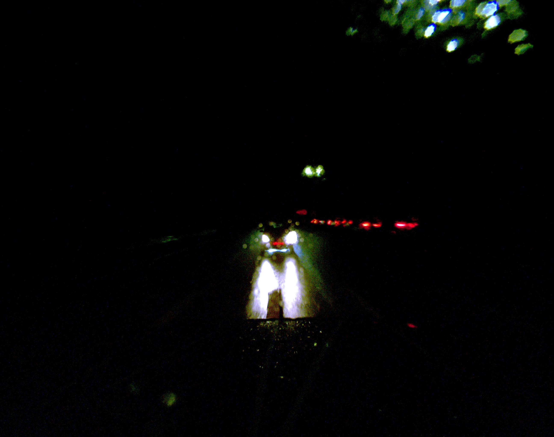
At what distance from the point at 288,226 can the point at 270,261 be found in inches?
119

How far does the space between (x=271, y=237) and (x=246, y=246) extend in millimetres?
3765

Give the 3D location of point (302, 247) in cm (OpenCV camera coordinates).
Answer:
(134, 153, 1091)

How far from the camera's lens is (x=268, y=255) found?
8.75 metres

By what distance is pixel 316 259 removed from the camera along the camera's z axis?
7800mm

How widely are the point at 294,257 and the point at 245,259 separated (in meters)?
2.10

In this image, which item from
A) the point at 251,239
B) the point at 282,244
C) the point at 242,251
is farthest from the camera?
the point at 251,239

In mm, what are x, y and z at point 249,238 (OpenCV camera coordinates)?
(-2527, 1614, 17177)

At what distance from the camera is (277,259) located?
9066 mm

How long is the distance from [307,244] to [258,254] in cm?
403

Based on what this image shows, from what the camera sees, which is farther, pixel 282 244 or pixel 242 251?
pixel 242 251

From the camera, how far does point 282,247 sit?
8.98 metres

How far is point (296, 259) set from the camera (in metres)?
7.95

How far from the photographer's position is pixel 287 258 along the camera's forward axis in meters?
8.66

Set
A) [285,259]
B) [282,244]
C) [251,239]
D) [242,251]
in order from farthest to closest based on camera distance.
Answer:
[251,239] → [242,251] → [282,244] → [285,259]

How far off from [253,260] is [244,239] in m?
8.78

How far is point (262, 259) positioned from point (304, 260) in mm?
1731

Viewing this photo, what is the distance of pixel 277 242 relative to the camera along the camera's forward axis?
9286mm

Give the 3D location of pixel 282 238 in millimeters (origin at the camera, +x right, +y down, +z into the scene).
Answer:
(203, 865, 9327)

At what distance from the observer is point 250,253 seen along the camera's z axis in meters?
9.66

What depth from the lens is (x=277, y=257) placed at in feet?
30.0

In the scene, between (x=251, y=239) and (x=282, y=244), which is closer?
(x=282, y=244)

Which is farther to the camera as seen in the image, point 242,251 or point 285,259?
point 242,251
